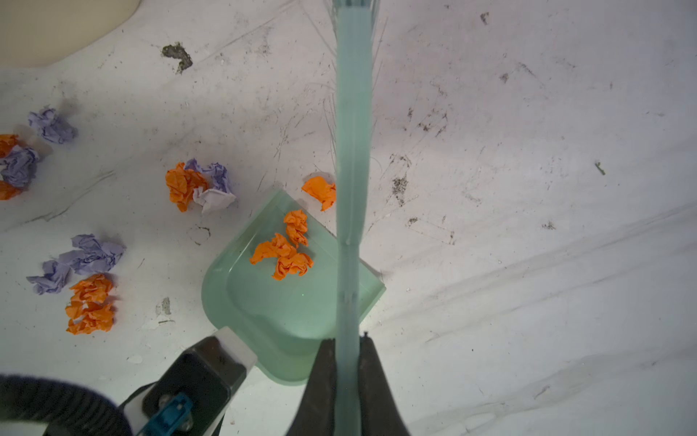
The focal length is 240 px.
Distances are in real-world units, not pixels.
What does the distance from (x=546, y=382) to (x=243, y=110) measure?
0.416 m

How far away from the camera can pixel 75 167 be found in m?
0.258

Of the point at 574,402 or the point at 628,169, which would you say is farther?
the point at 574,402

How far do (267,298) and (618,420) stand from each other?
1.306ft

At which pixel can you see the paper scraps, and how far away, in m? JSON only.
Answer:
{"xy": [89, 302], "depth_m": 0.259}

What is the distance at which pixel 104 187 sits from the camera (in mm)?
259

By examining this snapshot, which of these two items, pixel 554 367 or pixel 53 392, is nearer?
pixel 53 392

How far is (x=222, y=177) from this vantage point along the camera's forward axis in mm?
247

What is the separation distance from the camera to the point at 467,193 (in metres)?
0.248

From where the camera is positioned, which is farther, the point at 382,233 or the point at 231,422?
the point at 231,422

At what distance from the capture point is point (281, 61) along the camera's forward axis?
9.56 inches

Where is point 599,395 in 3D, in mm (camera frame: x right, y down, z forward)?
(274, 186, 262)

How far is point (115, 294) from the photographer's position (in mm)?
268

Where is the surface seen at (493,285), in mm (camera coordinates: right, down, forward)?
(156, 73, 255)

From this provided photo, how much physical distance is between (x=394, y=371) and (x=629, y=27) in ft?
1.287

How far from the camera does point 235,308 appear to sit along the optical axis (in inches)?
10.29

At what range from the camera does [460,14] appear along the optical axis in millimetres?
234

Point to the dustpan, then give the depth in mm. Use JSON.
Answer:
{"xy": [264, 313], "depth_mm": 263}

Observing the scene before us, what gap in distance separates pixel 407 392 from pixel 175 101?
0.377m

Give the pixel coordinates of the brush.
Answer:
(353, 151)
